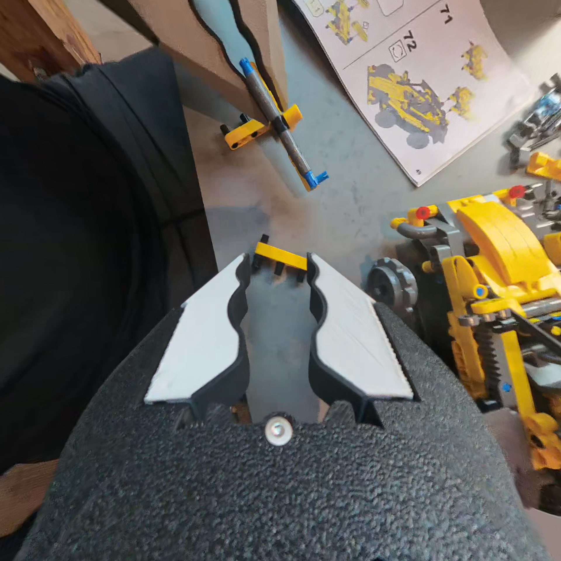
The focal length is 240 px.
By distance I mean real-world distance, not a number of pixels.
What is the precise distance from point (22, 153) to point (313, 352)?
22.1 cm

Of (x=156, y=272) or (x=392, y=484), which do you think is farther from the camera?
(x=156, y=272)

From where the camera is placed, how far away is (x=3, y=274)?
0.448 feet

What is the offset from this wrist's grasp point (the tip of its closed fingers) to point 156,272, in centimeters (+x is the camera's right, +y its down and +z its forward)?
(-12.0, 0.6, 7.6)

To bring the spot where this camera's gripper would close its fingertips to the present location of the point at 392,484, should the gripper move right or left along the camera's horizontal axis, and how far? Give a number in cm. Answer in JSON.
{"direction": "right", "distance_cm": 2.1}

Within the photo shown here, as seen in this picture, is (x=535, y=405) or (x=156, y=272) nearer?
(x=535, y=405)

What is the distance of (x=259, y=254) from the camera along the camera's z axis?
0.160 metres

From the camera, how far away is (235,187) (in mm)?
168

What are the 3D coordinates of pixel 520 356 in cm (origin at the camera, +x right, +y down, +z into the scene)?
(12.0, 3.8, 11.7)

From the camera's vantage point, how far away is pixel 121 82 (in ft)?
0.882

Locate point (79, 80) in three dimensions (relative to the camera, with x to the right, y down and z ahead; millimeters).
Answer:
(-224, -223, 262)

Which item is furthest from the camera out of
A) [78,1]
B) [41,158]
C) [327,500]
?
[78,1]

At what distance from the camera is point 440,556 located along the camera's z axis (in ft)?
0.120

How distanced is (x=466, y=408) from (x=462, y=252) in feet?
0.350

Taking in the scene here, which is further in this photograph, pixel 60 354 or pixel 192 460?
pixel 60 354

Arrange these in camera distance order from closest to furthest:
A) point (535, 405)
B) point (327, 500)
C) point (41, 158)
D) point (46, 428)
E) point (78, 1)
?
point (327, 500) → point (535, 405) → point (41, 158) → point (46, 428) → point (78, 1)

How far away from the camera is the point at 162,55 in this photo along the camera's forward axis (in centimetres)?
29.2

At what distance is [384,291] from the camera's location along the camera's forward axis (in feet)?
0.494

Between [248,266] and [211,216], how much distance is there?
0.194ft

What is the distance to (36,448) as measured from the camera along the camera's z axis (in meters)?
0.216

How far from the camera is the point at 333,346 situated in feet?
0.251

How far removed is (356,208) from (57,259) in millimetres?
210

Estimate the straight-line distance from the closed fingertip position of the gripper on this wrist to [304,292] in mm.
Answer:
33

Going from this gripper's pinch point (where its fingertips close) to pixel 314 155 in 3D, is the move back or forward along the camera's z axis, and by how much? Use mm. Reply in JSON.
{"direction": "forward", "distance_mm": 20}

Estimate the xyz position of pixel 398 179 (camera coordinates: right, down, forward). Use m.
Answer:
(0.088, -0.075, 0.176)

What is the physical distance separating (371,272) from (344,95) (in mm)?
135

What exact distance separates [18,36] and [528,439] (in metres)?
1.145
